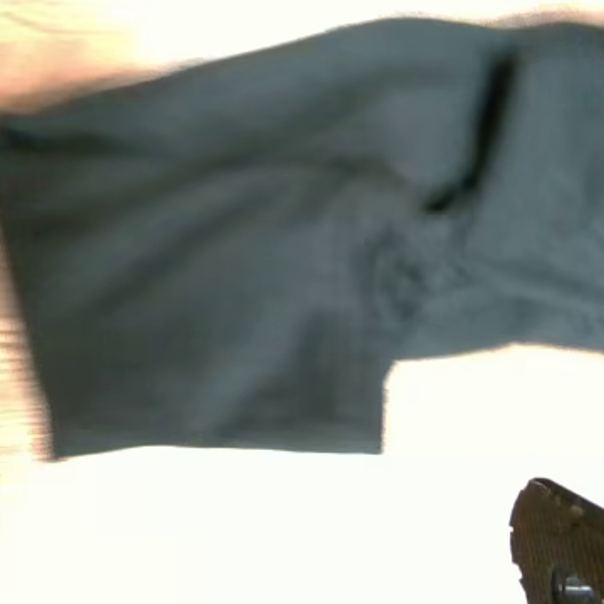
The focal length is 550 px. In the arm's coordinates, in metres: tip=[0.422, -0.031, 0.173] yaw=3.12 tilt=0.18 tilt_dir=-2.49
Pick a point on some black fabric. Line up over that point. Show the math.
Black fabric: pixel (385, 192)
Where the gripper would land: (206, 246)
Gap right in the image ≈ 0.086 m
Gap up in the image ≈ 0.026 m
Image right, in the arm's axes = (cos(yaw), sin(yaw)) = (cos(3.12), sin(3.12)) = (-1.000, 0.022)
Image up, in the arm's axes = (-sin(yaw), cos(yaw)) = (-0.022, -1.000)
Move = gap right × image right + gap up × image up = 0.086 × (-1.000, 0.022) + 0.026 × (-0.022, -1.000) = (-0.087, -0.024) m
New position = tip + move = (0.422, -0.031) + (-0.087, -0.024) = (0.335, -0.055) m
Distance to move = √((-0.087)² + (-0.024)²) = 0.090 m
Lined up before the move (within 0.02 m)? 0.090 ≥ 0.02, so no
